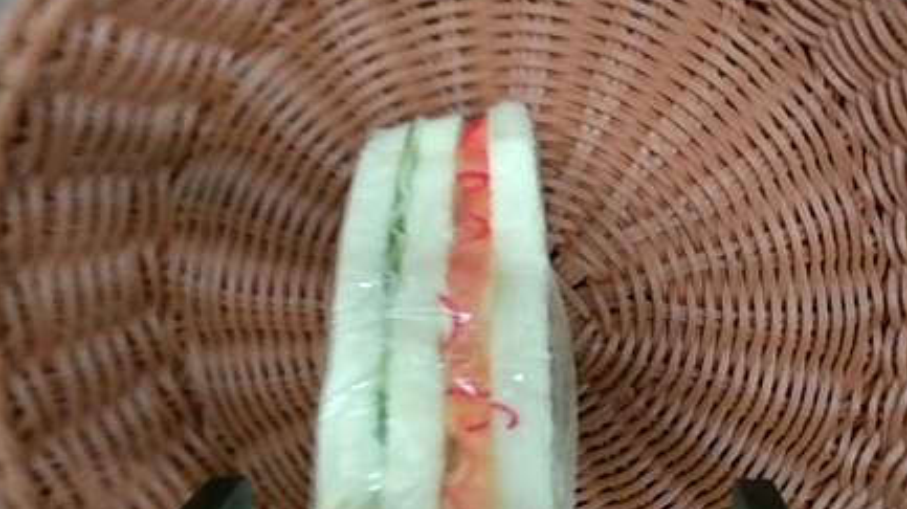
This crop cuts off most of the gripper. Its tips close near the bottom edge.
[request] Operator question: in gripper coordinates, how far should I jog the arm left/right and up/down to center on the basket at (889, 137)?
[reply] right by 4.2 inches, up by 2.6 inches
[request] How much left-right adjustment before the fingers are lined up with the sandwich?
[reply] left by 0.4 inches
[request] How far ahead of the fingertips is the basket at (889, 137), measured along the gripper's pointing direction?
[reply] ~3.1 inches
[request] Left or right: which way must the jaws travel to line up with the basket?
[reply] right
